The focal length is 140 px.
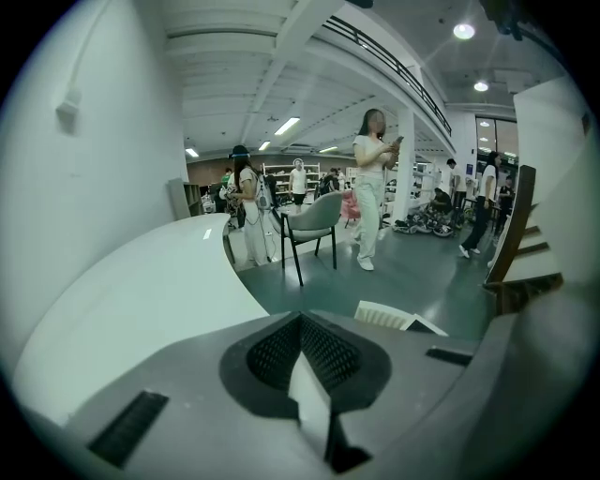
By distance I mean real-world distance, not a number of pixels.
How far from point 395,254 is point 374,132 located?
1460mm

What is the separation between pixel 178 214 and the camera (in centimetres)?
108.5

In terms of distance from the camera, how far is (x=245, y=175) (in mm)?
1318

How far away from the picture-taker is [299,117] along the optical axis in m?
2.412

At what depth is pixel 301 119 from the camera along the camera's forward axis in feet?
10.182

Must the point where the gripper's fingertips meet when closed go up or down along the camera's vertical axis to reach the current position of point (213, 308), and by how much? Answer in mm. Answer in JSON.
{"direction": "down", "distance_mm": 32}

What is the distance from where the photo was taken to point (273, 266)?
5.126 ft

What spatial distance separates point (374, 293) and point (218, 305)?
4.140 feet

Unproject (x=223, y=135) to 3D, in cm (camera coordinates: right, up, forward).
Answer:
(-219.8, 314.1, 332.0)

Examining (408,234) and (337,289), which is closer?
(337,289)

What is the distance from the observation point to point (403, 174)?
2236 millimetres

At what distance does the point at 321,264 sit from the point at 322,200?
84.0 cm

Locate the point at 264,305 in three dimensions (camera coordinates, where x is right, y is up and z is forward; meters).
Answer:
(-0.263, -0.505, 1.053)

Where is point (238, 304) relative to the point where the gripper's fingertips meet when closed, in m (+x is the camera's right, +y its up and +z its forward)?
(-0.084, -0.026, 0.054)

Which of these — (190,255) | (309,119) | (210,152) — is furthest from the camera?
(210,152)

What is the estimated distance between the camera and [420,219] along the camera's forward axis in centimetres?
239.2

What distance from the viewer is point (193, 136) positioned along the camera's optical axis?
2.806 m

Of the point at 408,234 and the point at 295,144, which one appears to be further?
the point at 295,144

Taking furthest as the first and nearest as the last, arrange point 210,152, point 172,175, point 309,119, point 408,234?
point 210,152, point 309,119, point 408,234, point 172,175

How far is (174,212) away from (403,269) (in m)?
2.406

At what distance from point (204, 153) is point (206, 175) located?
886 mm

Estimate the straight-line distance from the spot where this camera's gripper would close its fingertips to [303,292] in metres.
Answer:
1.133

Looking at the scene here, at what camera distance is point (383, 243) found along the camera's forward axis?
1.986 m

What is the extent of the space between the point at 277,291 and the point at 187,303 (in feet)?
3.616

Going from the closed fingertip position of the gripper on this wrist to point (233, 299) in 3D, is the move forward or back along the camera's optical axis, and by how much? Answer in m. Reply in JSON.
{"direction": "forward", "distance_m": 0.061}

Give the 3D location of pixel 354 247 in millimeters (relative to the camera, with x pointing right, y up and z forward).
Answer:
(797, -91, 1909)

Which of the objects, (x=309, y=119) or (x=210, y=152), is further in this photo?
(x=210, y=152)
